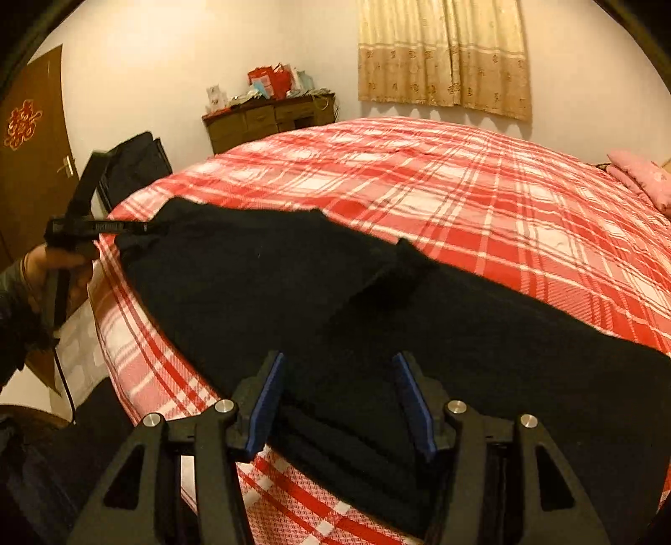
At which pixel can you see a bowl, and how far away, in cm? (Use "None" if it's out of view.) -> None
